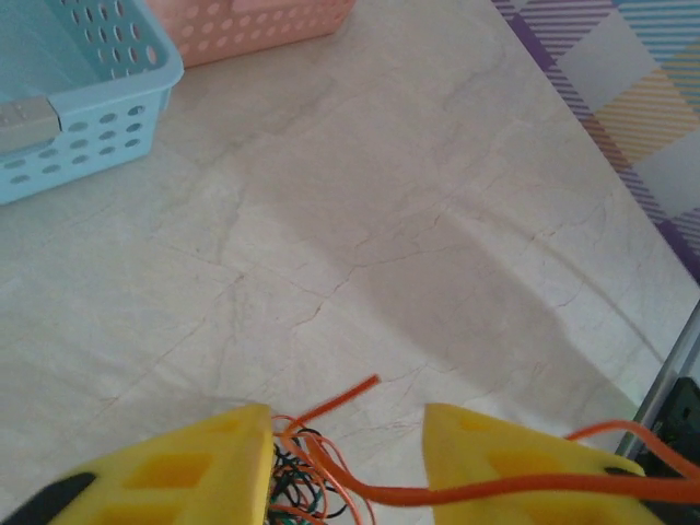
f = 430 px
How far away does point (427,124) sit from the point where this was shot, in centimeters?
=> 40.1 cm.
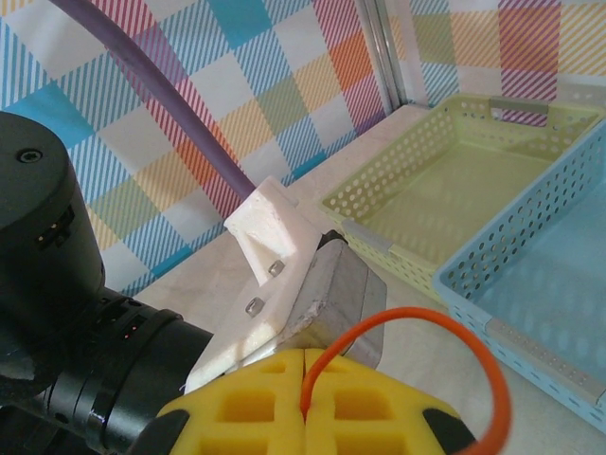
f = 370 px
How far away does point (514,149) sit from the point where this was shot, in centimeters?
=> 53.2 cm.
